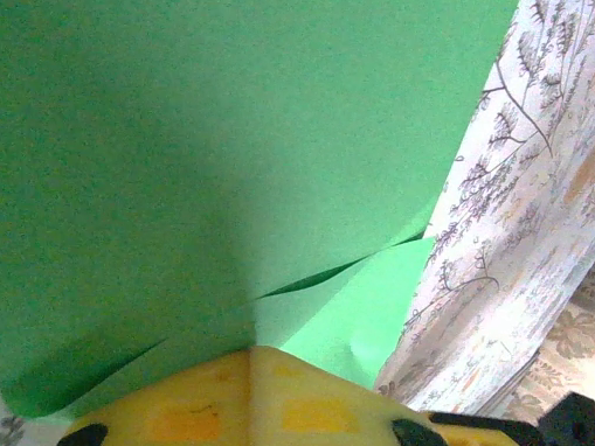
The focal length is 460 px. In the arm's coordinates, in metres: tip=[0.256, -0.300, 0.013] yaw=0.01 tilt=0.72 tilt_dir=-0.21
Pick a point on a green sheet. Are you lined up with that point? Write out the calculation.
Green sheet: pixel (193, 118)
Going straight down, the gripper lands at: (244, 365)
Gap right in the image ≈ -0.007 m
Gap up in the image ≈ 0.058 m
Image right, in the arm's axes = (cos(yaw), sin(yaw)) = (cos(0.01), sin(0.01)) = (1.000, 0.010)
Image up, in the arm's axes = (-sin(yaw), cos(yaw)) = (-0.010, 1.000)
Move = gap right · image right + gap up · image up = -0.007 · (1.000, 0.010) + 0.058 · (-0.010, 1.000) = (-0.008, 0.058) m
New position = tip + move = (0.256, -0.300) + (-0.008, 0.058) = (0.248, -0.242) m
Distance to move = √((-0.008)² + 0.058²) = 0.059 m
Lined up (within 0.02 m)? 0.059 ≥ 0.02, so no
